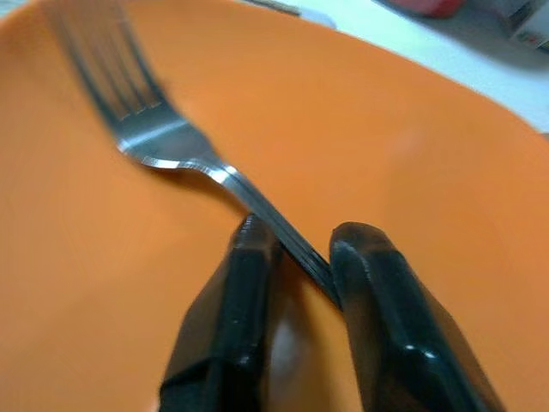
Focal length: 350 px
ok so the fork @ (153, 128) and pixel (393, 250), which one is further away from the camera in this shot
Tell me briefly.
Answer:
The fork @ (153, 128) is the more distant one.
ok so pixel (391, 268) and pixel (100, 91), which one is further away from the camera in this shot
Tell me briefly.
Answer:
Pixel (100, 91) is the more distant one.
ok so pixel (113, 264) and pixel (163, 122), which one is further away from the camera in this shot
Tell me briefly.
Answer:
Pixel (163, 122) is the more distant one.
